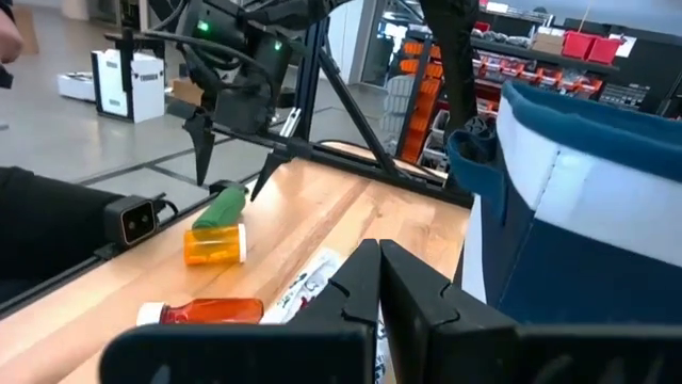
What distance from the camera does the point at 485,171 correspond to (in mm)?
211

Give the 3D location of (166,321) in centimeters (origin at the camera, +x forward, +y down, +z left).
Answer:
(29.3, 10.8, 14.9)

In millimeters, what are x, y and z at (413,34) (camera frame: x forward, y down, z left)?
(2422, -1109, -493)

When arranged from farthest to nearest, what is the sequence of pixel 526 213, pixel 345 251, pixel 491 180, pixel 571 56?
pixel 571 56 > pixel 345 251 > pixel 491 180 > pixel 526 213

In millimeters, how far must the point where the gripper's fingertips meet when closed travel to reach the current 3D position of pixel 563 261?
86

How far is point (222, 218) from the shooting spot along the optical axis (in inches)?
16.84

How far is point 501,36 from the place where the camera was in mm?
2087

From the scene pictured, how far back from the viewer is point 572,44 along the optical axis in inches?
74.01

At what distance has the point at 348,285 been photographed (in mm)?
73

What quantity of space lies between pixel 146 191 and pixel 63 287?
1931 mm

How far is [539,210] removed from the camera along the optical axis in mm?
141

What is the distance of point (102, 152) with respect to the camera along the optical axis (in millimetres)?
2409

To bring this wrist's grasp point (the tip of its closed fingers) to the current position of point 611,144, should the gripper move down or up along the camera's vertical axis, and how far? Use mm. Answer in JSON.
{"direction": "up", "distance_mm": 36}

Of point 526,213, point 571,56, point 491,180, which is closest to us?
point 526,213

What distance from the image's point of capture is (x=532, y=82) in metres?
2.057

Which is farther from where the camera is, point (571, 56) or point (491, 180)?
point (571, 56)

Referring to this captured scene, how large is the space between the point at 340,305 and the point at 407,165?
0.743m

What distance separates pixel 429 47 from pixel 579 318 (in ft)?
7.973

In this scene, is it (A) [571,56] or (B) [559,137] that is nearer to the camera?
(B) [559,137]

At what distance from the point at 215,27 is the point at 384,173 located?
0.428 metres

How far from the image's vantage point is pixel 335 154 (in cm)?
76.8

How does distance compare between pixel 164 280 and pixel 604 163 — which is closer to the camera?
pixel 604 163

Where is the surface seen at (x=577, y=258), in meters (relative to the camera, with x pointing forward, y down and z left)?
(0.138, 0.026, -0.093)

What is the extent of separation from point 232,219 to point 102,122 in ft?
10.306

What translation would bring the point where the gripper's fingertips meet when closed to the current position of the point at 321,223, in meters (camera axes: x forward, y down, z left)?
(0.417, 0.026, 0.044)

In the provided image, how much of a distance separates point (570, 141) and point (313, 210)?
451 millimetres

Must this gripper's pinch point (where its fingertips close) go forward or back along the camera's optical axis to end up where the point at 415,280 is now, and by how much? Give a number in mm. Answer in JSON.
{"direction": "back", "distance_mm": 33}
